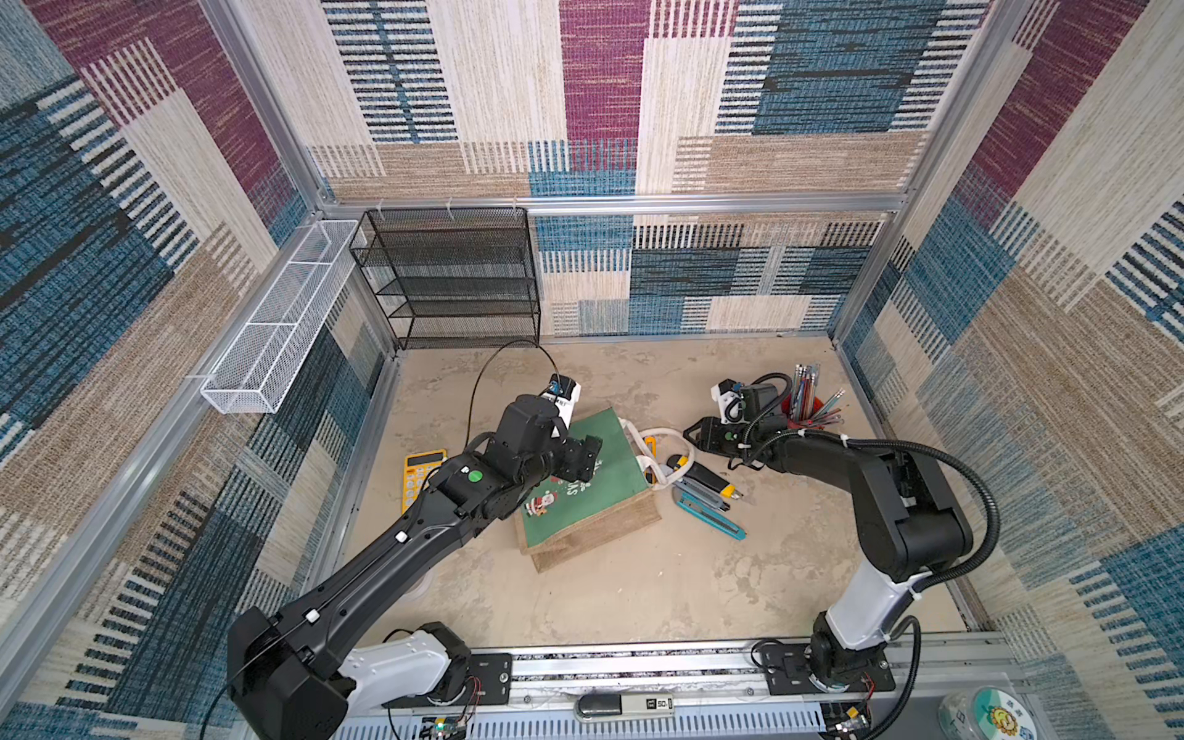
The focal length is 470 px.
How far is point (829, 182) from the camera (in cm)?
94.9
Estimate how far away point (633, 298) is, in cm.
118.4
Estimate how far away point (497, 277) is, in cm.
113.2
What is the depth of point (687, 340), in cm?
125.8
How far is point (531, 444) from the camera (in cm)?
56.9
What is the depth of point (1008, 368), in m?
0.753
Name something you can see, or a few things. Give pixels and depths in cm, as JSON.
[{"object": "white wire mesh tray", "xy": [330, 248], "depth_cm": 93.7}, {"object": "black wire mesh shelf", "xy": [439, 277], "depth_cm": 111.4}]
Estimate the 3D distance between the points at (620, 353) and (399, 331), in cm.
58.5
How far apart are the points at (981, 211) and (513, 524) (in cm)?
97.2
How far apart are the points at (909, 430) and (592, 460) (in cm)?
75.3
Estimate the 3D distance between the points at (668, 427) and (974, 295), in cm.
60.8
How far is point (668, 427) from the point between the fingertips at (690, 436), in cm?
8.0
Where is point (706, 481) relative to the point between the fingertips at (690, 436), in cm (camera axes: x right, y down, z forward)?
2.8, 9.1, -2.3
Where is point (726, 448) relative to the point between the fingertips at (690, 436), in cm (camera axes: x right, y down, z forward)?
4.6, 1.0, -10.9
